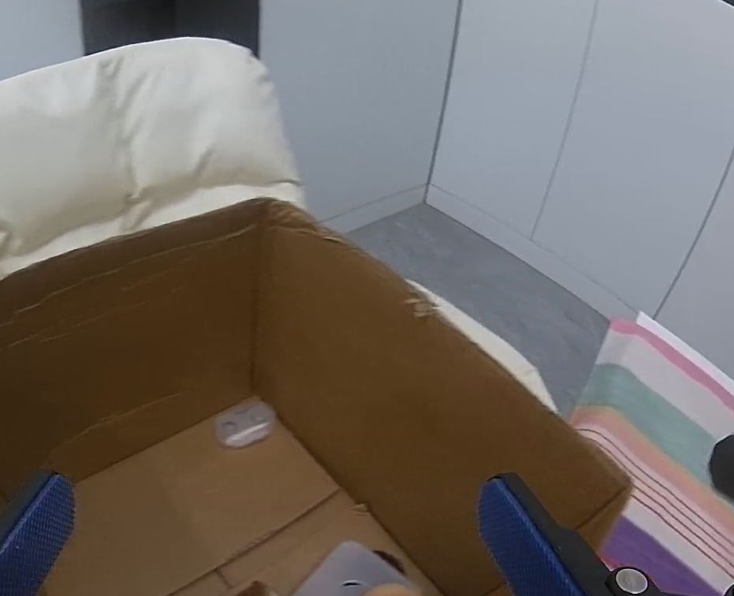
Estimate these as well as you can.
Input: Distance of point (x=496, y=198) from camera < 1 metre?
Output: no
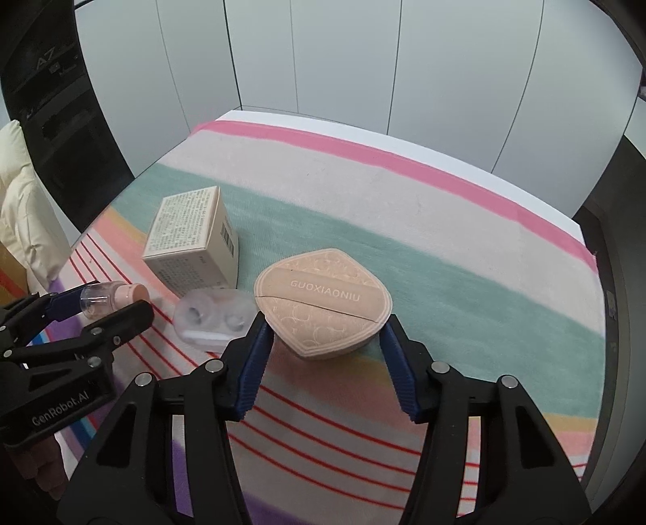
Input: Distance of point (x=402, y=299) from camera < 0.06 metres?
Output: no
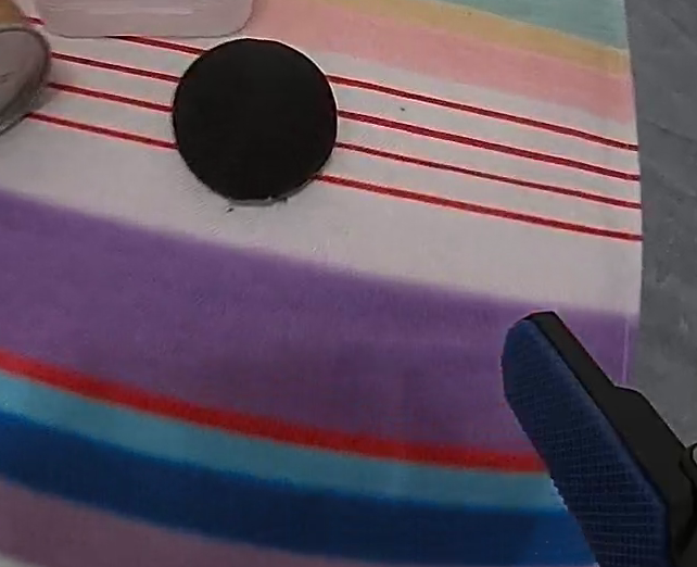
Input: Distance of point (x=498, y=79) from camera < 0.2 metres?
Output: no
